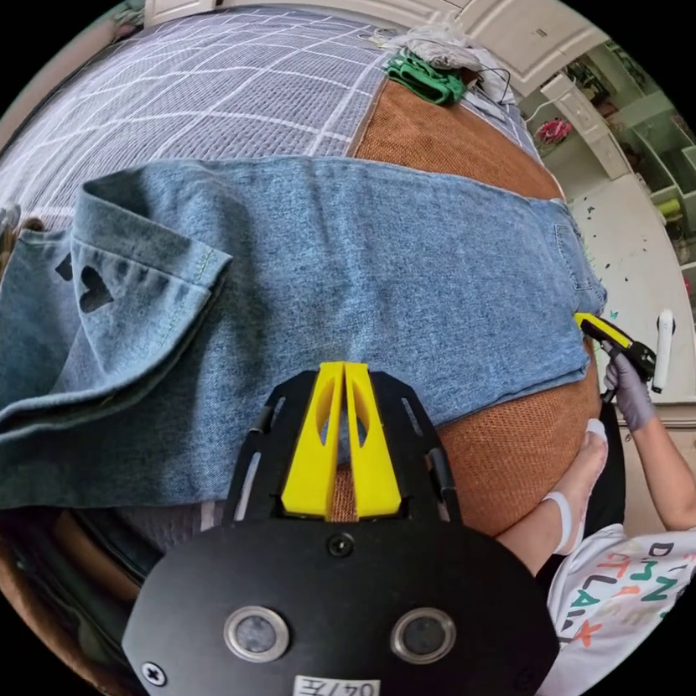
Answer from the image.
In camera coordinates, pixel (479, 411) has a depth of 0.407 m.
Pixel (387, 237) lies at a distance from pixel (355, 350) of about 0.209 m.
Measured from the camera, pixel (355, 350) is 0.335 m away.
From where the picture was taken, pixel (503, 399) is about 0.425 m away.
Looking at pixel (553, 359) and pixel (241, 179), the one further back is pixel (553, 359).
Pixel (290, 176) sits 0.353 m from the camera.
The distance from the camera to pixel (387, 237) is 0.385 m.
